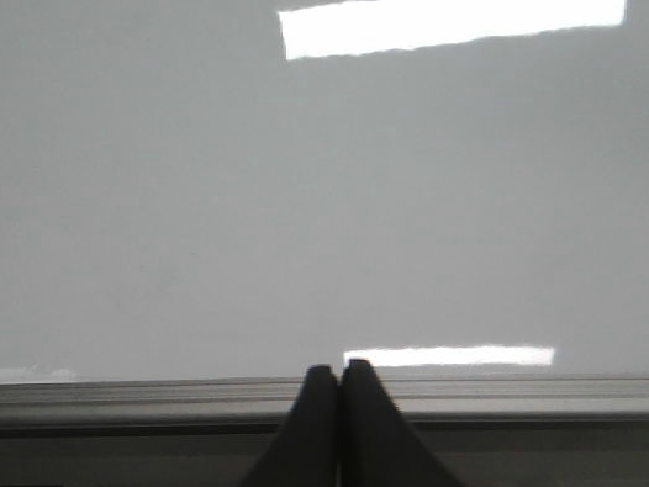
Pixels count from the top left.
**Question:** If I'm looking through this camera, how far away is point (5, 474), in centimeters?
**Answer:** Looks like 36.1 cm.

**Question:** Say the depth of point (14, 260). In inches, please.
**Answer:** Roughly 12.9 in from the viewpoint.

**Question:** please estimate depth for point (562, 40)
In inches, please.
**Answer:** That's 12.1 in.

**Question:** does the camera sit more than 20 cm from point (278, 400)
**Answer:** yes

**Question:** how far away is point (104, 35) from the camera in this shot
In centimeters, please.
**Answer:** Its depth is about 34.3 cm.

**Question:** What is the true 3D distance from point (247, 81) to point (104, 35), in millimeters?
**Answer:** Close to 88 mm.

